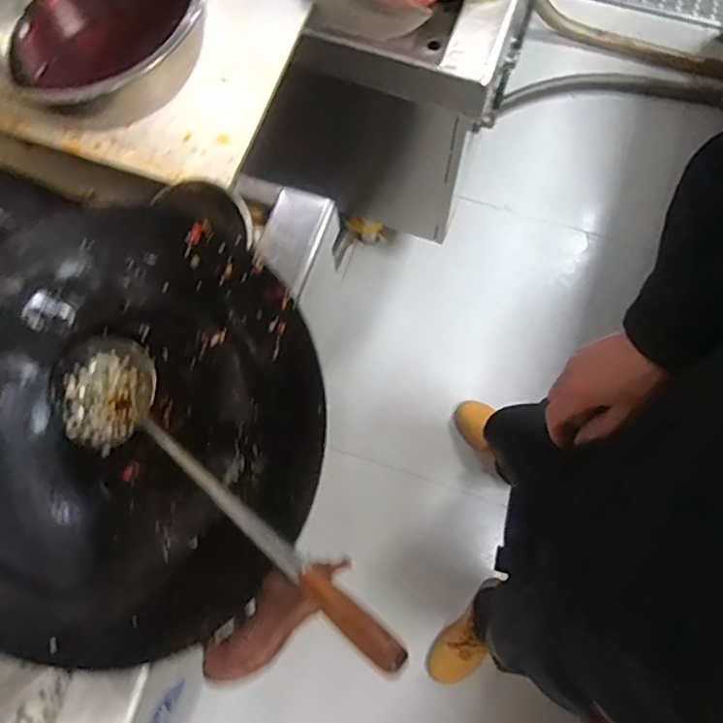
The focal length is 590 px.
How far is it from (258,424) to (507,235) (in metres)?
1.175

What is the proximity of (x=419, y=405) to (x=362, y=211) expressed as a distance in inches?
20.81

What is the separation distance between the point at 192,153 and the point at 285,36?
220 millimetres

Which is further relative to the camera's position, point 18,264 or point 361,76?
point 361,76

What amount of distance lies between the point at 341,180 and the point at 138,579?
106.7 centimetres

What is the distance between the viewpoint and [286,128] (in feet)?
4.276

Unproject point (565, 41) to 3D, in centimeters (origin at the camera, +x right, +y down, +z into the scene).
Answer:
(60.3, -94.7, 175.4)

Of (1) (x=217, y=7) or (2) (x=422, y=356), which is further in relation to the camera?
(2) (x=422, y=356)

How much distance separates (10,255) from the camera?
625 mm

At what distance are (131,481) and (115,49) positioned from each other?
2.299ft

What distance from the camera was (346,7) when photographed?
88.2cm

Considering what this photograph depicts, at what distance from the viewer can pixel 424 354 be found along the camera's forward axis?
1.629m

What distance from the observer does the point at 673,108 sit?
1.668 m

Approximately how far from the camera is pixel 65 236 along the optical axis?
2.133ft

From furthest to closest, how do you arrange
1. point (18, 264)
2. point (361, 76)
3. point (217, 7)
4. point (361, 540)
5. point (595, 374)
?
1. point (361, 540)
2. point (361, 76)
3. point (217, 7)
4. point (18, 264)
5. point (595, 374)

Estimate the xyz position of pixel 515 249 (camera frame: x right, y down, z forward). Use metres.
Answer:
(0.429, -0.312, 1.655)

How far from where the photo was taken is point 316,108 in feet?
4.136

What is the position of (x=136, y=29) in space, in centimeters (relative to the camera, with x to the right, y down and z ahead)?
(-36.4, -53.6, 95.8)

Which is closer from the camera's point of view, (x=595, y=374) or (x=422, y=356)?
(x=595, y=374)

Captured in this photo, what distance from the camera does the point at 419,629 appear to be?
4.845 feet

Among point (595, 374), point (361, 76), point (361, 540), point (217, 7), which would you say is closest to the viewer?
point (595, 374)

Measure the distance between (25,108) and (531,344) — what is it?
4.284 feet

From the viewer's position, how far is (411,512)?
4.990ft
